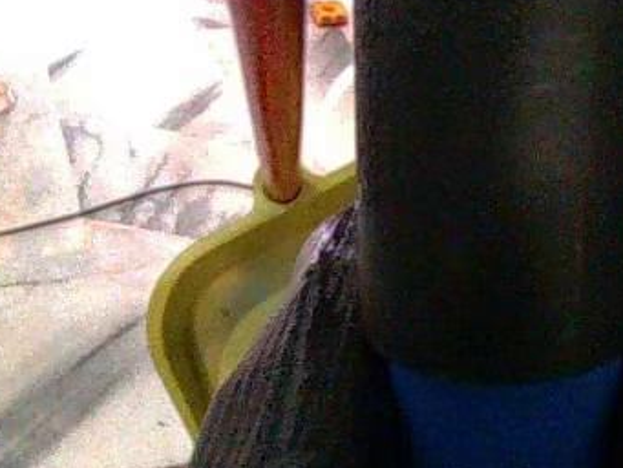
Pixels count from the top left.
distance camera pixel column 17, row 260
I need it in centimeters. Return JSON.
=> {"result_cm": 107.2}
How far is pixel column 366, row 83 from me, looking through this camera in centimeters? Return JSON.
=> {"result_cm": 6.0}
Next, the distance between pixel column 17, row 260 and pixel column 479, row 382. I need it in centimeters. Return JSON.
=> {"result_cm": 109.1}
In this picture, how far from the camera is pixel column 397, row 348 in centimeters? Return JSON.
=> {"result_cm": 6.3}
